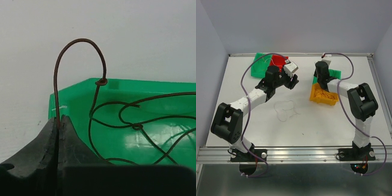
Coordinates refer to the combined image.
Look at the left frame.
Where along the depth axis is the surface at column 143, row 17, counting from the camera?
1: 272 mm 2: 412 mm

1: 272 mm

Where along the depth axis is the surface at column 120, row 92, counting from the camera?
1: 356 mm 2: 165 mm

2: 165 mm

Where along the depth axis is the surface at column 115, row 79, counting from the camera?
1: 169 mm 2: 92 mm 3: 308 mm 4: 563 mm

1: 169 mm

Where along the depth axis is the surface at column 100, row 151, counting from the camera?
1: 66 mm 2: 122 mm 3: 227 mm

3: 227 mm

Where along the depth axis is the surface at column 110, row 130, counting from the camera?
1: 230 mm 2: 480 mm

1: 230 mm

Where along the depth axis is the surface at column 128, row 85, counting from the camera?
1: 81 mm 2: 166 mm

2: 166 mm

